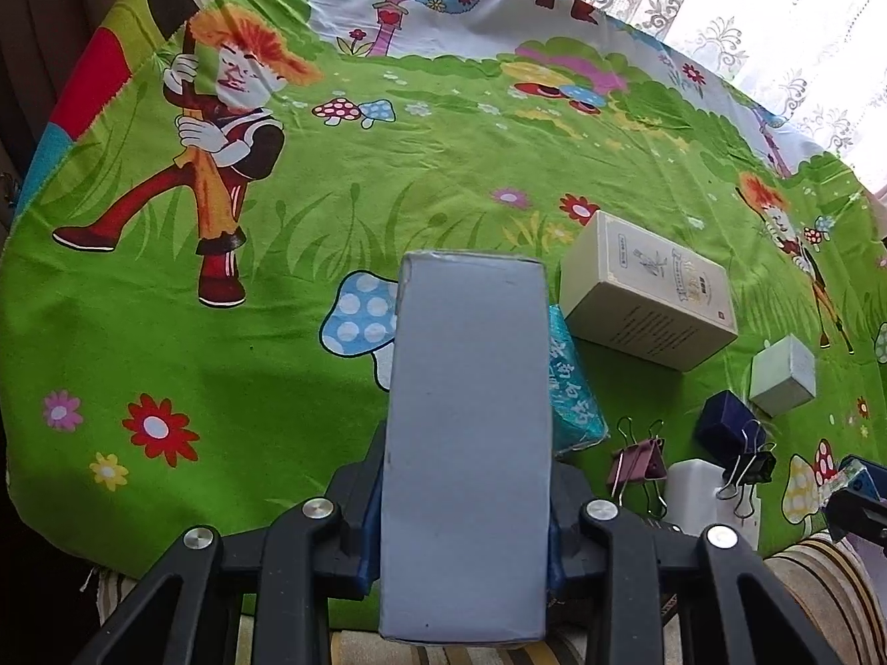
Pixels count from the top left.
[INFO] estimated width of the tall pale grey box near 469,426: 3.4 cm
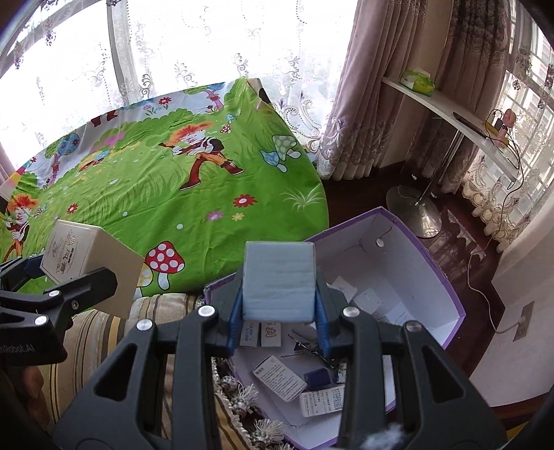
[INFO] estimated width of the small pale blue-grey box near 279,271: 3.4 cm
